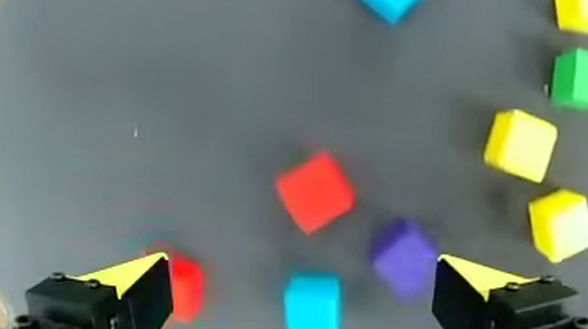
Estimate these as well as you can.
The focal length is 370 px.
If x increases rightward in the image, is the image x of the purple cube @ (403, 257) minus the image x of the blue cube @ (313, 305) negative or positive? positive
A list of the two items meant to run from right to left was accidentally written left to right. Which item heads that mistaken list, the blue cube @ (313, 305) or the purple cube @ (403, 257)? the blue cube
